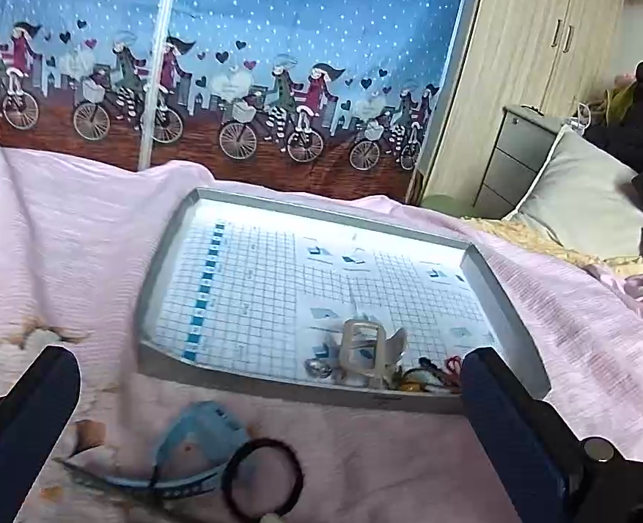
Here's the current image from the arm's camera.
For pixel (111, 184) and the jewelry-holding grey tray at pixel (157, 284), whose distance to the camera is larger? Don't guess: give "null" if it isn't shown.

pixel (111, 184)

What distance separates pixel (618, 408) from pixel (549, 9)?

~129.4 centimetres

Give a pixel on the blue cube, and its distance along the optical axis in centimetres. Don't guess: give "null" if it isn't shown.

null

